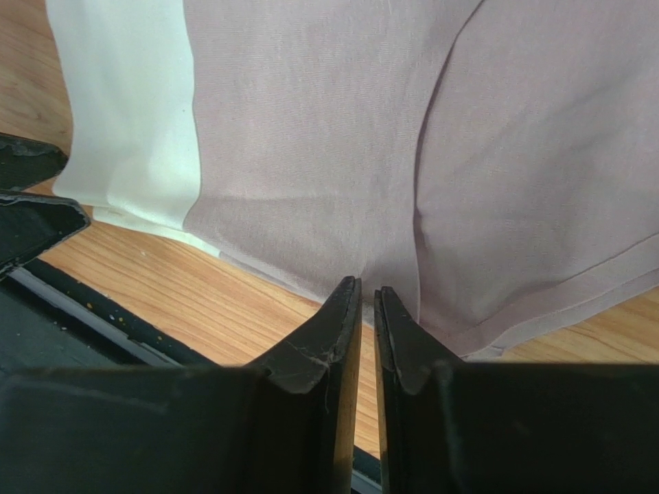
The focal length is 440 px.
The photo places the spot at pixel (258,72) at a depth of 154 millimeters.
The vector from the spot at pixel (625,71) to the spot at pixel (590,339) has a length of 78 millimeters.
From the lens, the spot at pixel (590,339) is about 132 millimeters away.
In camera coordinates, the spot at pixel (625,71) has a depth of 105 millimeters.
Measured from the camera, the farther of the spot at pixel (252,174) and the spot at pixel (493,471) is the spot at pixel (252,174).
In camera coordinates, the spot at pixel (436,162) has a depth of 135 millimeters.
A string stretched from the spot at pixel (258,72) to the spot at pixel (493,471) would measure 150 millimeters.
